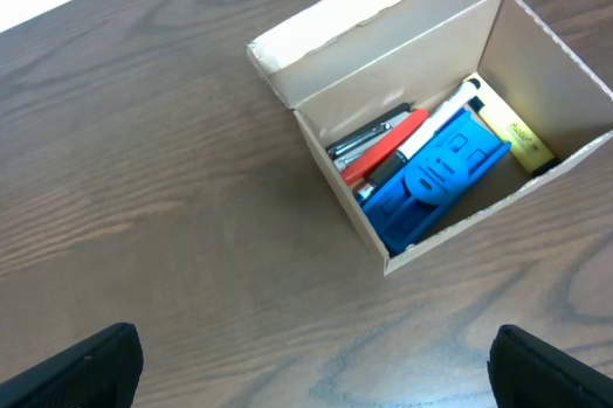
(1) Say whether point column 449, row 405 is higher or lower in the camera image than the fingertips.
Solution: Lower
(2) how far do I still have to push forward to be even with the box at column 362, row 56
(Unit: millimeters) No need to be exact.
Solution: 239 mm
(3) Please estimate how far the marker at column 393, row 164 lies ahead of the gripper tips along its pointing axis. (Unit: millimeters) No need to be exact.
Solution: 264 mm
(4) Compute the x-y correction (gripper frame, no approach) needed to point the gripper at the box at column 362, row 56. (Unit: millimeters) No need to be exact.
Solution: Right 38 mm; up 51 mm
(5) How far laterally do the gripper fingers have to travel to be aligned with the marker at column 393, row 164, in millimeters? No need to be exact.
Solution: Right 75 mm
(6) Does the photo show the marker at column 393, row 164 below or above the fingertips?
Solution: Above
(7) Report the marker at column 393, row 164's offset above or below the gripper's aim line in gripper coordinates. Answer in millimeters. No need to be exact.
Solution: Down 44 mm
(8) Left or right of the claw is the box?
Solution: Right
